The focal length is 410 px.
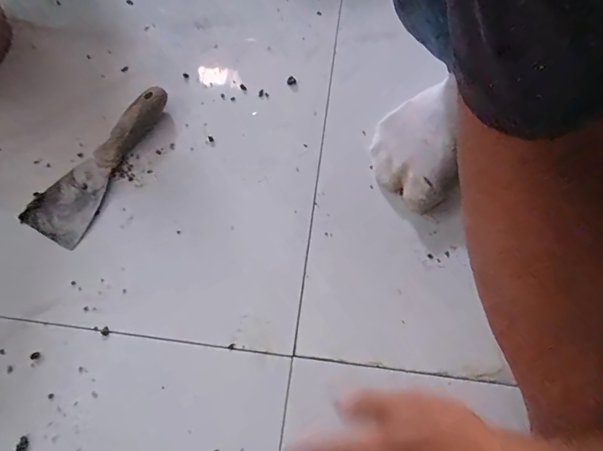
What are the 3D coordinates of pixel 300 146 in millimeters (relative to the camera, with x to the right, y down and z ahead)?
(-1, -89, 459)

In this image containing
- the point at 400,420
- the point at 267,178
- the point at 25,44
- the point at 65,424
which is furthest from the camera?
the point at 25,44

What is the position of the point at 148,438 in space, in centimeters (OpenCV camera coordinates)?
(-12.8, 17.9, 34.2)

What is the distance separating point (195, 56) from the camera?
0.521 metres

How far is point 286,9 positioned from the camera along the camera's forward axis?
55.5 cm

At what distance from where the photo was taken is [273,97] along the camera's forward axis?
1.592ft

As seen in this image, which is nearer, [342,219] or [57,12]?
[342,219]

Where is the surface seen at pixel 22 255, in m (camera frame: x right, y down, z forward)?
(-0.282, 0.031, 0.413)

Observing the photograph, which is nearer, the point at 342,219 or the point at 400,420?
the point at 400,420

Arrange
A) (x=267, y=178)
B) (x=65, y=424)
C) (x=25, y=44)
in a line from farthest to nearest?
(x=25, y=44) > (x=267, y=178) > (x=65, y=424)

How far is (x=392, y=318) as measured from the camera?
37.7 centimetres

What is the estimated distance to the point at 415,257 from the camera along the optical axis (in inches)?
15.73

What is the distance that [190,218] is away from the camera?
0.425 m

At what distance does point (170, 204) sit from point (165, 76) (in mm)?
184

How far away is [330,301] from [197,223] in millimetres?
158

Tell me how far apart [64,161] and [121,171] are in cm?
7.1

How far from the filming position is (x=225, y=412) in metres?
0.348

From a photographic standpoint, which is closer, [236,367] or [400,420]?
[400,420]

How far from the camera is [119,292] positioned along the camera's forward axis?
0.394 meters

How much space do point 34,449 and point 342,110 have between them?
17.38 inches

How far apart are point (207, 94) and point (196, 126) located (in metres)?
0.049

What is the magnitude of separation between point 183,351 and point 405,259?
0.743 ft

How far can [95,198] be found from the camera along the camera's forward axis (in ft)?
1.416
